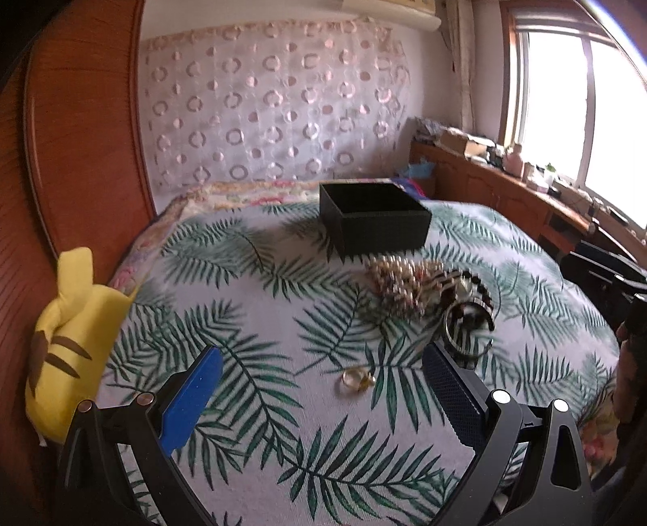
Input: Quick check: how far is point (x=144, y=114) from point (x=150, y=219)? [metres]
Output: 1.24 metres
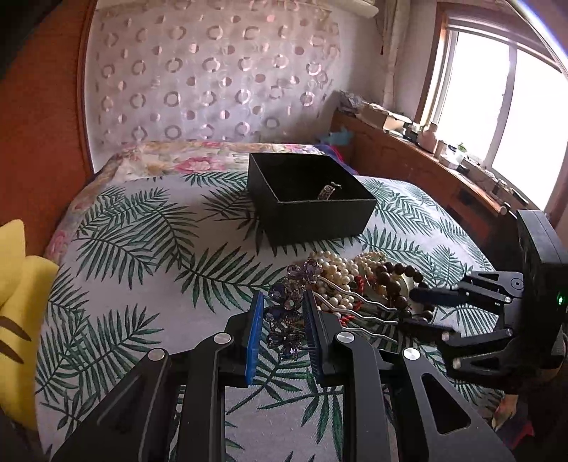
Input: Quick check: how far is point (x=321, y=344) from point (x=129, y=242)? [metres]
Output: 0.23 metres
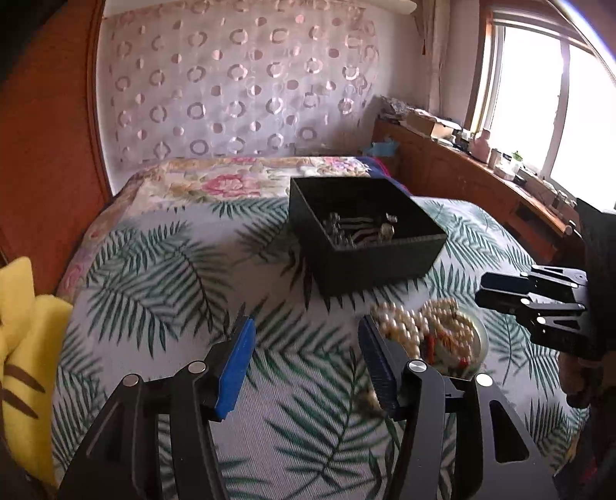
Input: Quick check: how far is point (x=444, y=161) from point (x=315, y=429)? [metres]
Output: 1.71 metres
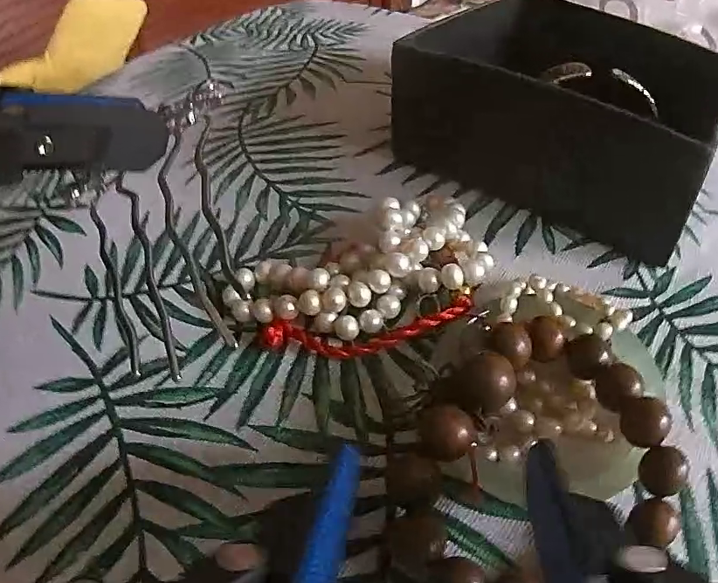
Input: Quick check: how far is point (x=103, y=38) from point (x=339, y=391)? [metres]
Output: 0.59 metres
